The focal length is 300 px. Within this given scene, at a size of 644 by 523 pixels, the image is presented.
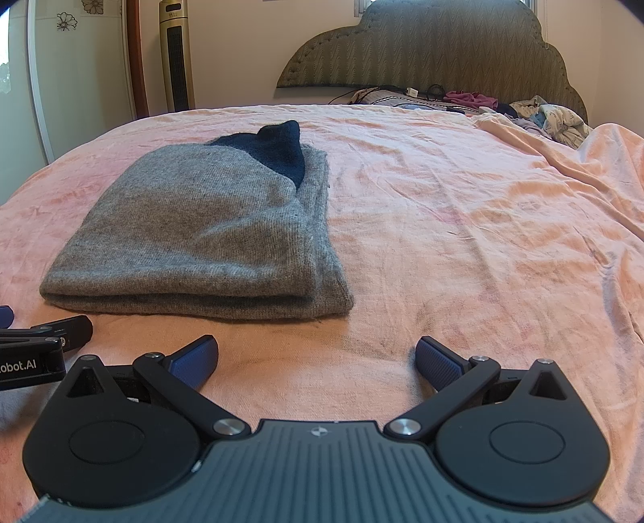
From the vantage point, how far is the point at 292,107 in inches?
25.42

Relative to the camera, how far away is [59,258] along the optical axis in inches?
6.20

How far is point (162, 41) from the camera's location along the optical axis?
2.910 feet

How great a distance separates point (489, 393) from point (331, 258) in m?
0.101

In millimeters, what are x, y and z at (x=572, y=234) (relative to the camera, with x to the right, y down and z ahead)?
(256, -35, 220)

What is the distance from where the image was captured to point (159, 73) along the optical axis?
1.142 meters

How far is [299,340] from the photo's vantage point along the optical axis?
0.148 meters

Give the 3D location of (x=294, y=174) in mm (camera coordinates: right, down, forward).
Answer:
(-20, -78, 239)

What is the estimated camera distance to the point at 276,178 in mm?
224

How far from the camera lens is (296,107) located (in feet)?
2.125

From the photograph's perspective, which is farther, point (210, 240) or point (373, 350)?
point (210, 240)

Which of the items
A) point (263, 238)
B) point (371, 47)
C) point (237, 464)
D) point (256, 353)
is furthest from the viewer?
point (371, 47)

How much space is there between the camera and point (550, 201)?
0.907 feet

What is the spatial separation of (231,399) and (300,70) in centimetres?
147.8

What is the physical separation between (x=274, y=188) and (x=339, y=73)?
134.4 centimetres

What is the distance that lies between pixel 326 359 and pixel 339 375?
0.011m

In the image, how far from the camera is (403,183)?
0.969 feet

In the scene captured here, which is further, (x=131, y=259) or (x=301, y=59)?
(x=301, y=59)

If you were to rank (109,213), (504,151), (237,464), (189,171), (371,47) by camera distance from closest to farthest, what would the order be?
(237,464)
(109,213)
(189,171)
(504,151)
(371,47)

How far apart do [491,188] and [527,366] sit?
0.740 ft

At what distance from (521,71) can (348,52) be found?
40.23 inches

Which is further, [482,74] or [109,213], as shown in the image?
[482,74]

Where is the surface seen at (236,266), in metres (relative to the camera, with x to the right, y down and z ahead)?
(-0.042, -0.002, 0.152)
